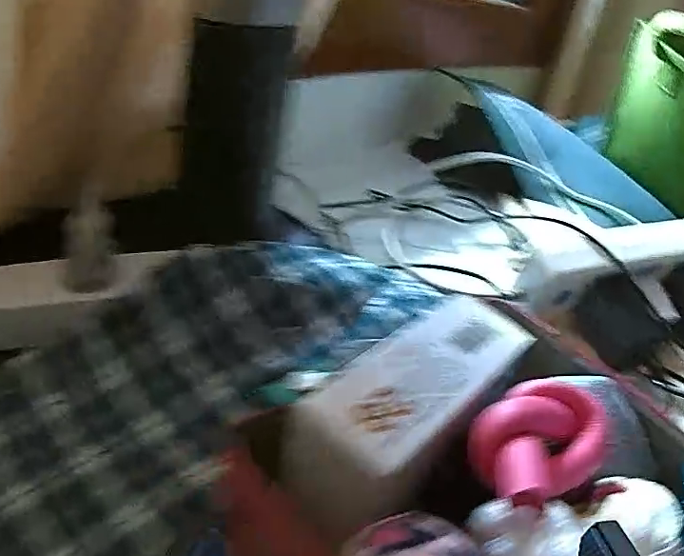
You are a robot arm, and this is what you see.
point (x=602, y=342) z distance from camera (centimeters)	41.5
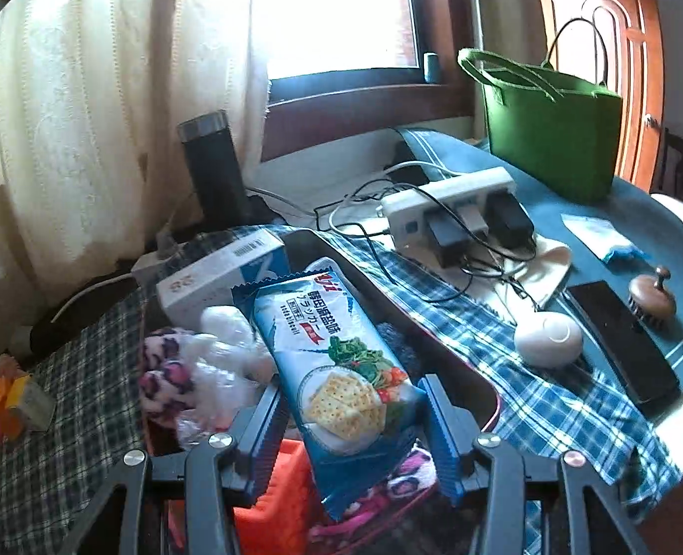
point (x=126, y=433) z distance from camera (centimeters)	19.3
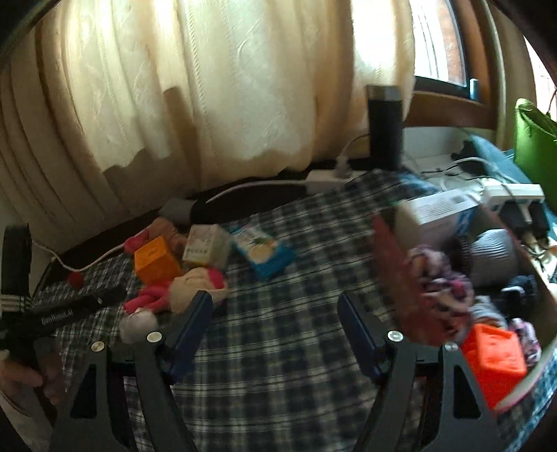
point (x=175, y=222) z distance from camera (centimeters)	37.1
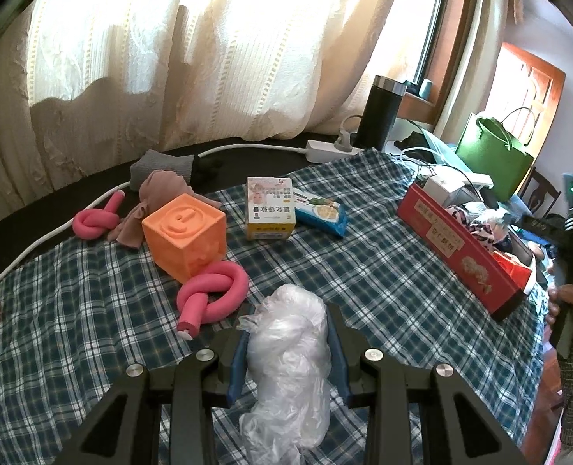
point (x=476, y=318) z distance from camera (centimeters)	21.3
